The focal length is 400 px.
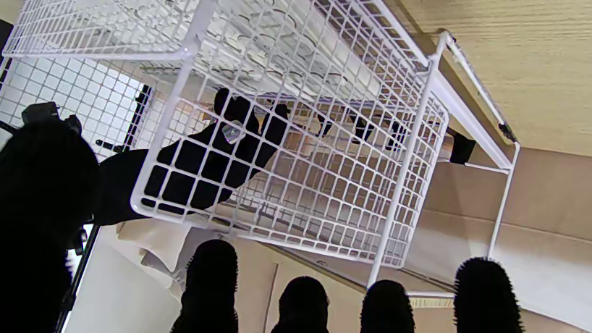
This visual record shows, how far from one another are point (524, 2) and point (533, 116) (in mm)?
169

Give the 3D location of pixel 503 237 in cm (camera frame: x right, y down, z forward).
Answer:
(21.6, 7.5, 43.6)

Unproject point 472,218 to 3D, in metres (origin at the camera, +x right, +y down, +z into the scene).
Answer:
(0.194, 0.058, 0.460)

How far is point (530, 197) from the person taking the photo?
0.430 meters

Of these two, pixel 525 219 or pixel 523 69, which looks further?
pixel 525 219

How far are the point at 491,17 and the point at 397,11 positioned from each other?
52mm

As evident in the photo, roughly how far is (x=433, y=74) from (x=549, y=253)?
0.859 ft

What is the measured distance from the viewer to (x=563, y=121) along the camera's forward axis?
345 millimetres

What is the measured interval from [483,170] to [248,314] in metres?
0.360

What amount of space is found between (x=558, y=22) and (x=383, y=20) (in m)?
0.091

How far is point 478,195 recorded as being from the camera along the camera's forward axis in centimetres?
46.2

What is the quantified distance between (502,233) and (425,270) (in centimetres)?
9.2

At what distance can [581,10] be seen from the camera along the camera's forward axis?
0.206 m

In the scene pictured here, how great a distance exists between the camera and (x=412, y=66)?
287mm

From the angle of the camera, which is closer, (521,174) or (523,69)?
(523,69)

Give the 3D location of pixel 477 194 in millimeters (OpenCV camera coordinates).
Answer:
(201, 32, 464)

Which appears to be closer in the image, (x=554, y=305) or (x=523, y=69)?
(x=523, y=69)

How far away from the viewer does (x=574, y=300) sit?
0.390 metres

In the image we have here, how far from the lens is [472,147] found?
46.9cm

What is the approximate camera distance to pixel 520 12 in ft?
0.724

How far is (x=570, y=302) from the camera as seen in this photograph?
392 millimetres
